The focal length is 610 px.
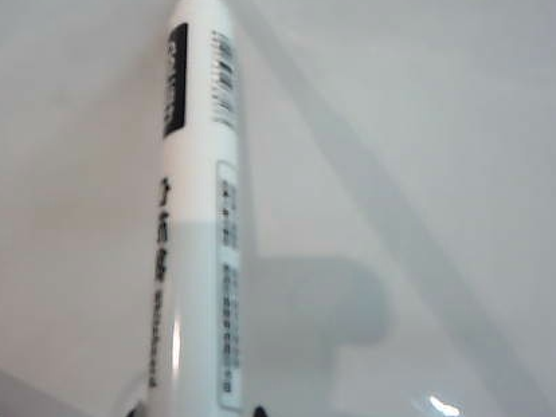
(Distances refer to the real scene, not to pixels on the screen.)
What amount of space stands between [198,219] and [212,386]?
29 millimetres

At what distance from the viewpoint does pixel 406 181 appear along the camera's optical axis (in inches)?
6.09

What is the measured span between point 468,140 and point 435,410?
0.336ft

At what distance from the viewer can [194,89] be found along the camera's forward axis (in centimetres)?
12.2

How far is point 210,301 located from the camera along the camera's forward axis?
0.324 ft

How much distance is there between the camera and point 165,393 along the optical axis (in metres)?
0.091

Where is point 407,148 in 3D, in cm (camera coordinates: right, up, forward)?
(3.1, 1.5, 14.9)

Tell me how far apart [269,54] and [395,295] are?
0.079 metres

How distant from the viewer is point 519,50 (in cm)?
12.4

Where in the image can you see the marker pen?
[199,213]

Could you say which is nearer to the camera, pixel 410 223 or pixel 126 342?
pixel 410 223

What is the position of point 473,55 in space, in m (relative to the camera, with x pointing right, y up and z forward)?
(0.041, 0.032, 0.129)

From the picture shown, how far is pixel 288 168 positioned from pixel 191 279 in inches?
2.94

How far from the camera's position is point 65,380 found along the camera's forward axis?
1.051 feet

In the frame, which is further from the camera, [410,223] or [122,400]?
[122,400]

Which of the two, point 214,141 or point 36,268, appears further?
point 36,268

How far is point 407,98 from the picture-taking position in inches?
5.55

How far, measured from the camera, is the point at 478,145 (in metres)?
0.140
